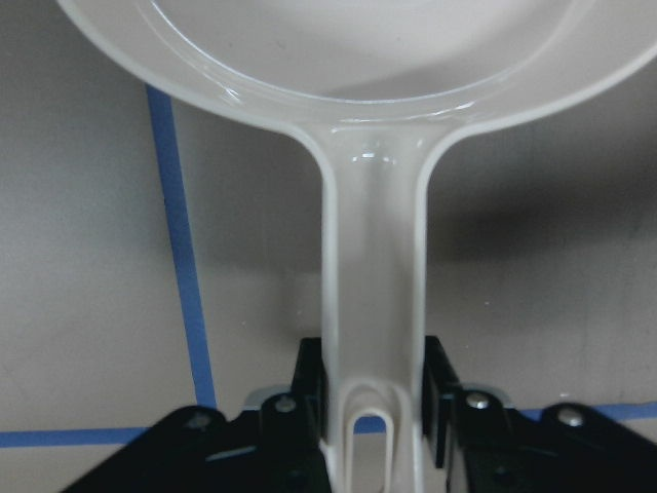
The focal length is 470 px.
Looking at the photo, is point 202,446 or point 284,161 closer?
point 202,446

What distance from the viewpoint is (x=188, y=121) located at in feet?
0.687

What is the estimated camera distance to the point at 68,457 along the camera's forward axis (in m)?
0.243

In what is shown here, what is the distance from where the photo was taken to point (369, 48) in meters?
0.176

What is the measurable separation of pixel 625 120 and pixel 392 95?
0.111 meters

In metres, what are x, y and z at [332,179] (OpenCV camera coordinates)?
(0.000, -0.020, 0.145)

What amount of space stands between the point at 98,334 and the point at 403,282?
0.525 feet

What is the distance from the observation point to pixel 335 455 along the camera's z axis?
0.144 meters

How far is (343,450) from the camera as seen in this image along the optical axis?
0.147 meters

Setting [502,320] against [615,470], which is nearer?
[615,470]

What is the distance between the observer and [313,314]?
0.227 meters

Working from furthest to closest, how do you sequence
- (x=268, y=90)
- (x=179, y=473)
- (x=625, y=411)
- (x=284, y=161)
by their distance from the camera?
1. (x=625, y=411)
2. (x=284, y=161)
3. (x=268, y=90)
4. (x=179, y=473)

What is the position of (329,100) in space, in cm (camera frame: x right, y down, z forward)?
(-0.1, -5.4, 17.5)

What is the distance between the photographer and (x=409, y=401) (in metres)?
0.147

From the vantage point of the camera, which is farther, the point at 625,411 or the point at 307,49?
the point at 625,411

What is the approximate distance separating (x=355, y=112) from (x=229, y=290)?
0.345 feet

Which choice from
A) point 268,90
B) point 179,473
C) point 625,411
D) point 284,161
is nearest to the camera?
point 179,473

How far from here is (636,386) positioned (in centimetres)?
23.3

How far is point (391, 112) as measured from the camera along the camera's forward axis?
0.553ft

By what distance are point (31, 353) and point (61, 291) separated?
0.037 meters

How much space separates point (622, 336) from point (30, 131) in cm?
29.1

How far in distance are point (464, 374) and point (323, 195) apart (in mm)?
134

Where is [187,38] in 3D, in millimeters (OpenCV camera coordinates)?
(-51, -73, 167)
